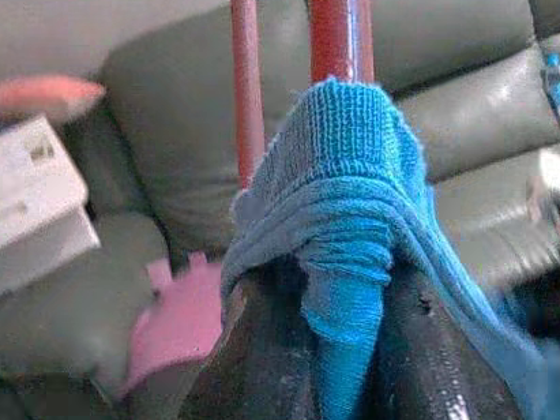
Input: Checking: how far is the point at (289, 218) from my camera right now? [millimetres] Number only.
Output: 79
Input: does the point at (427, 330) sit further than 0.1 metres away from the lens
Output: No
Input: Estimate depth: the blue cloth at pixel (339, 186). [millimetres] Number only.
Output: 74
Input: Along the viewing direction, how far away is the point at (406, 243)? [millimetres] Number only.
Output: 78
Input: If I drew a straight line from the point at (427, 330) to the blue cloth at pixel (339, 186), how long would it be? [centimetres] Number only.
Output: 2.2
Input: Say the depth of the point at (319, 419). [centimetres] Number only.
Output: 5.9
